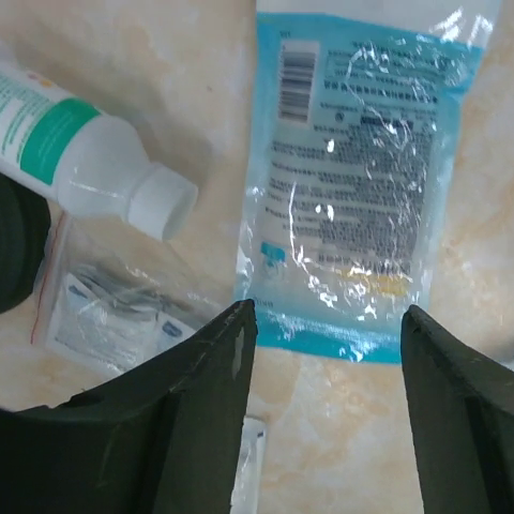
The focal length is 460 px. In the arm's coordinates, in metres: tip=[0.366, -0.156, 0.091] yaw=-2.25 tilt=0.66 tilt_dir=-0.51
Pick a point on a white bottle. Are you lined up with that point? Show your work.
White bottle: pixel (5, 117)
Going straight down, the gripper lands at: (345, 265)
Error right in the image ≈ -0.125 m
Error up in the image ≈ 0.065 m
Image right, in the arm's axes = (cos(yaw), sin(yaw)) = (cos(-2.25), sin(-2.25)) = (-0.628, -0.778)
Image up, in the arm's axes = (-sin(yaw), cos(yaw)) = (0.778, -0.628)
Move = error right × image right + error up × image up = -0.125 × (-0.628, -0.778) + 0.065 × (0.778, -0.628) = (0.129, 0.056) m
New position = tip + move = (0.366, -0.156) + (0.129, 0.056) = (0.495, -0.100) m
Length of the move = √(0.129² + 0.056²) = 0.141 m
Lined up (within 0.02 m)? 0.141 ≥ 0.02, so no
